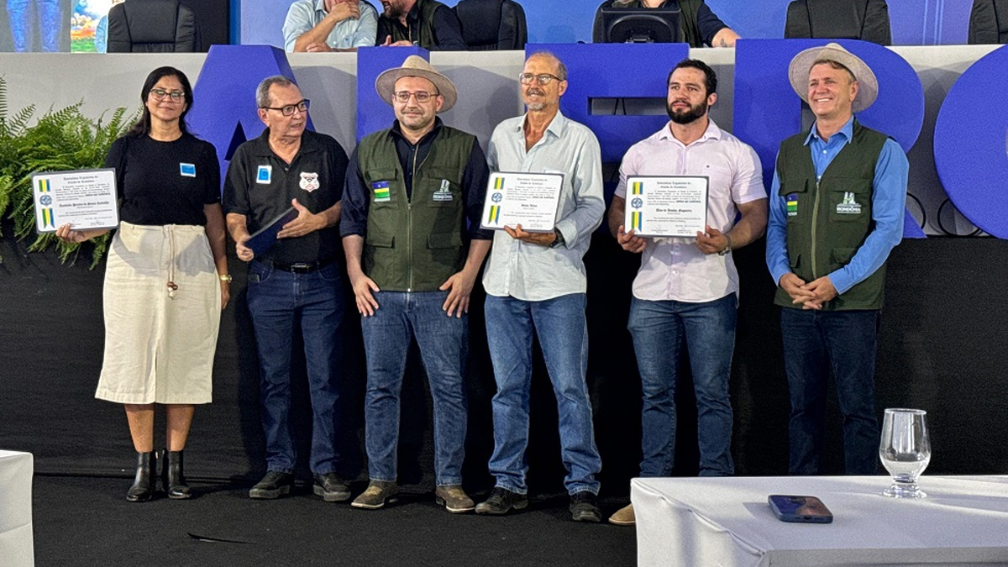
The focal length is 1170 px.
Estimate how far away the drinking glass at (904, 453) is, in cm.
207.4
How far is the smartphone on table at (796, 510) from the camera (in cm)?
187.2
